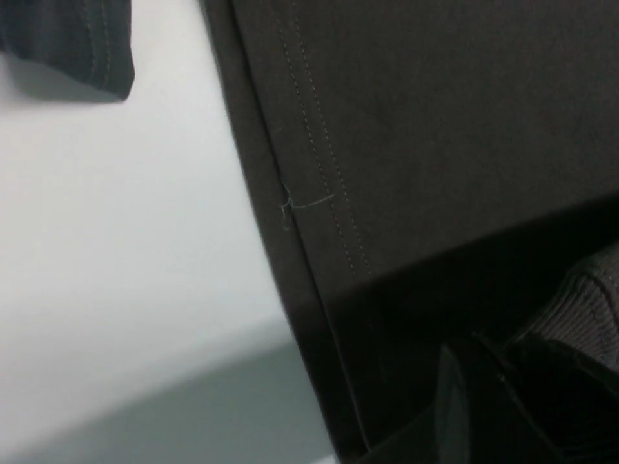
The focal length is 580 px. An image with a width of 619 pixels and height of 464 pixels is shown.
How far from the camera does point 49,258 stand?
0.625 ft

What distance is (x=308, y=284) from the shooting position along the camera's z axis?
214mm

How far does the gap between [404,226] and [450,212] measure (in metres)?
0.019

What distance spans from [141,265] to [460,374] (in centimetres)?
12.8

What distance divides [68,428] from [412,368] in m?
0.127

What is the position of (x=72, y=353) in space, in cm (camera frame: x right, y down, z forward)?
(-8.1, 4.1, 19.5)

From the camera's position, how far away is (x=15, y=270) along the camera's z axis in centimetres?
18.8

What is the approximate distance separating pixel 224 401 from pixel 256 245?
58mm

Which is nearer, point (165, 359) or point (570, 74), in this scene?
point (165, 359)

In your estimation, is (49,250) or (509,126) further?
(509,126)

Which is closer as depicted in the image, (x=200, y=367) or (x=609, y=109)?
(x=200, y=367)

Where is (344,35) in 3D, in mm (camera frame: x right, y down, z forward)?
(12, -70, 210)

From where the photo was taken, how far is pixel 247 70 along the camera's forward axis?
0.203 metres

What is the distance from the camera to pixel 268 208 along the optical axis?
0.682 ft

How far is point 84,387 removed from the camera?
197 mm

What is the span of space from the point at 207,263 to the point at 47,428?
78mm

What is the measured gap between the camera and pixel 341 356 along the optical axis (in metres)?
0.218

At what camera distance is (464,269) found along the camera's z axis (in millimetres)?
228

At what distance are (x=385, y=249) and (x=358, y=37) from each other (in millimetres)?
77

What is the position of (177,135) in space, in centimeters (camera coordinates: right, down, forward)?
(-4.5, -3.3, 19.8)

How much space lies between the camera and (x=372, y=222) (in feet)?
0.714
